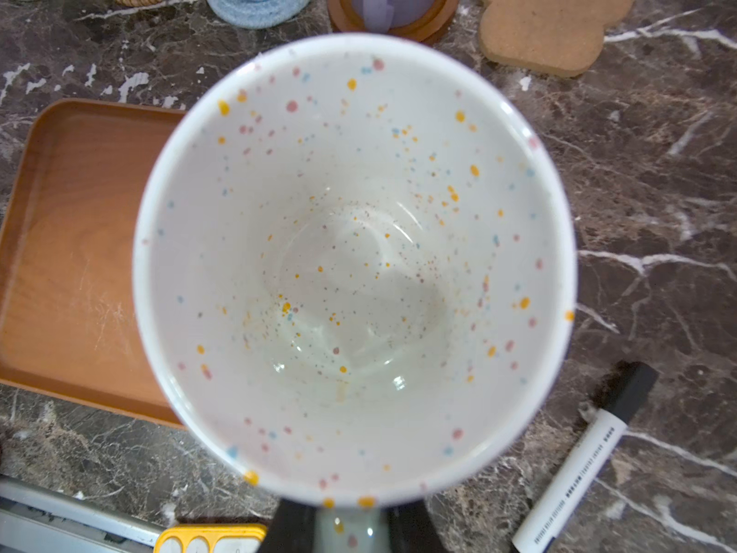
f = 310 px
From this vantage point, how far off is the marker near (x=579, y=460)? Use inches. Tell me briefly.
The range from the camera to the marker near (x=579, y=460) is 8.1 inches.
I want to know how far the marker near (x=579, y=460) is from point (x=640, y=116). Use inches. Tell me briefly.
The marker near (x=579, y=460) and point (x=640, y=116) sit about 9.2 inches from each other.
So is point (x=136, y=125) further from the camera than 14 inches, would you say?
No.
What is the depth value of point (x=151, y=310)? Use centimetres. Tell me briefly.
The camera sees point (x=151, y=310) at a depth of 5.9 centimetres.
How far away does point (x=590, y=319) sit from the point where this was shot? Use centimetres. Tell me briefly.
The camera sees point (x=590, y=319) at a depth of 22.7 centimetres.
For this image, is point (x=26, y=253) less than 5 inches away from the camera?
No.
